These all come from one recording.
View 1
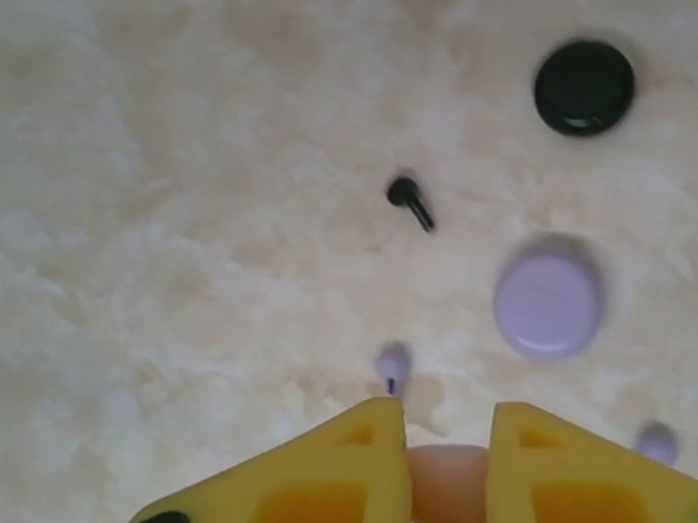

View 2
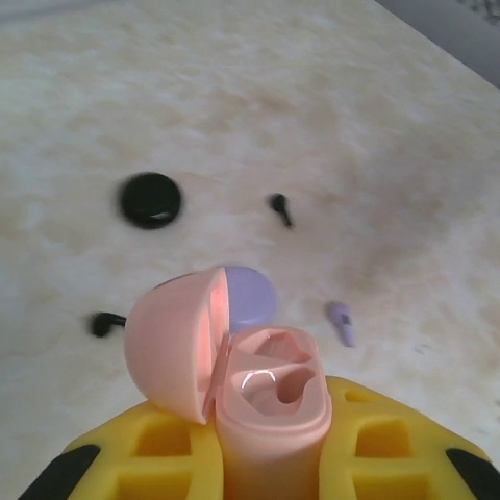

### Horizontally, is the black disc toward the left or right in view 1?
right

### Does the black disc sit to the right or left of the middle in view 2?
left

